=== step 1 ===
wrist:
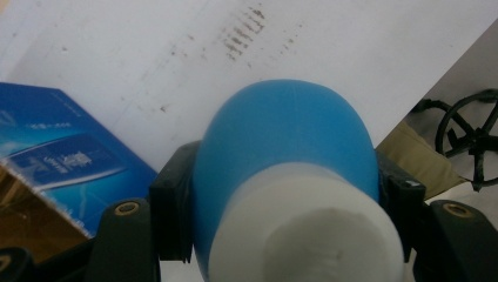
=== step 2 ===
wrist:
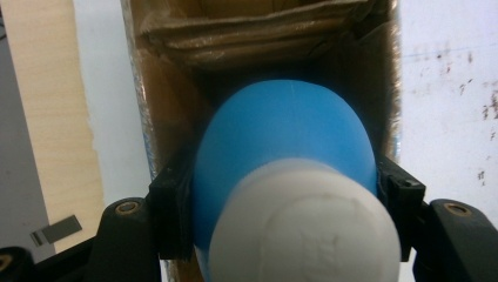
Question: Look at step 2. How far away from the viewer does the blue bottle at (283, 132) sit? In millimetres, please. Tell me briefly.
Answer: It's 75 mm away.

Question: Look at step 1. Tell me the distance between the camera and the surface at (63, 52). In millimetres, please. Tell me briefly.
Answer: The surface at (63, 52) sits about 345 mm away.

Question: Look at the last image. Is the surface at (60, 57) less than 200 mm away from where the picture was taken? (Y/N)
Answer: N

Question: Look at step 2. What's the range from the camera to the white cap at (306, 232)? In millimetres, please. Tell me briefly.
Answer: 52 mm from the camera.

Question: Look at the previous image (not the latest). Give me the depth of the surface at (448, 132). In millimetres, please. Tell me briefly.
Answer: It's about 930 mm away.

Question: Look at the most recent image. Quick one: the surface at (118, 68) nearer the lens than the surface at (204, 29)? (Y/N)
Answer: N

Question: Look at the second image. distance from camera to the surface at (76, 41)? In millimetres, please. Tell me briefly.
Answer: Roughly 272 mm.

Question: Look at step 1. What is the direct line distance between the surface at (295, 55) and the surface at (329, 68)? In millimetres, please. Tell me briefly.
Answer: Roughly 49 mm in a straight line.

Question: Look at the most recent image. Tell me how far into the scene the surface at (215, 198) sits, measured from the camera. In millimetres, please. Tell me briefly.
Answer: Roughly 75 mm from the viewpoint.

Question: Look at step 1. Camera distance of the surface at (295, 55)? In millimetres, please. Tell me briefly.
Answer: The depth is 339 mm.

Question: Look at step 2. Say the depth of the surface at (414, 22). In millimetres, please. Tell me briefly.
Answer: Somewhere near 257 mm.

